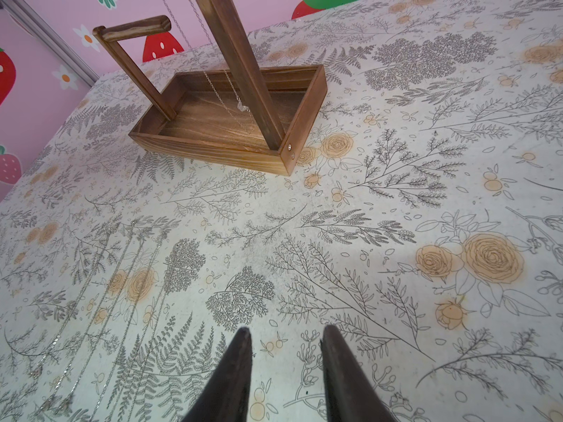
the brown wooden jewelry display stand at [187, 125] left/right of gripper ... Left.
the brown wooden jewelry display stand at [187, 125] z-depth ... 42.6 centimeters.
